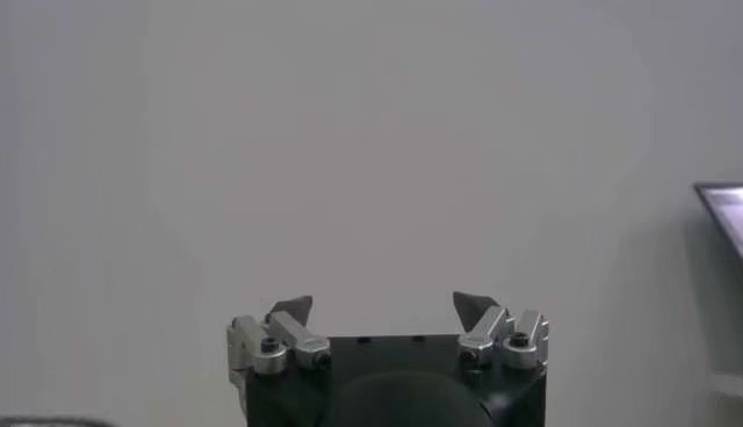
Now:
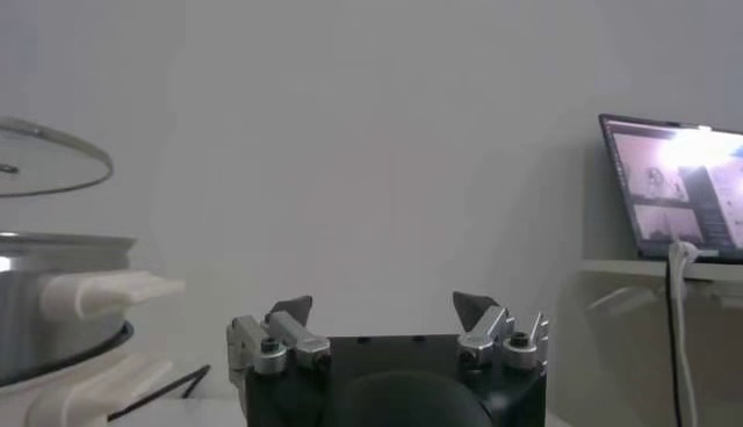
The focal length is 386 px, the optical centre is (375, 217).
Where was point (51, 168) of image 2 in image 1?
[76, 309]
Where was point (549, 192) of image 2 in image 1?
[647, 283]
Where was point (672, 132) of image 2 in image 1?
out of view
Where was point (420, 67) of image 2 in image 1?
[468, 156]
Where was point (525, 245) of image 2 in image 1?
[629, 355]
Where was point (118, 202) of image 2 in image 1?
[144, 341]
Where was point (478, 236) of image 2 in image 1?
[566, 347]
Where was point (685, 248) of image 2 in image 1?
out of view
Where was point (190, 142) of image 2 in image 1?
[222, 265]
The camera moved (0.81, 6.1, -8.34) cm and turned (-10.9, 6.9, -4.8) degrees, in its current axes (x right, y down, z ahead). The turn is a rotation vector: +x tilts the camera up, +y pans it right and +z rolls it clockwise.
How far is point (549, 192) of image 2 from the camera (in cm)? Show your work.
Same point in image 1: (647, 283)
Lens distortion: small
With the camera's turn undone = (647, 283) rotated by (10.9, -6.9, 4.8) degrees = (576, 226)
Parallax in y = 226 - 192 = 34 px
Pixels from centre = 226 - 217 = 9 px
Depth = (focal length · move down - pixels from centre · move ahead) / parallax = (386 · 6.1 - 9 · (-8.34)) / 34 = (2354.6 - (-75.06)) / 34 = 2429.66 / 34 = 71.5 cm
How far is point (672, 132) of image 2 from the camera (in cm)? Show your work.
Same point in image 1: out of view, so can't triangulate
Depth ≈ 71.1 cm
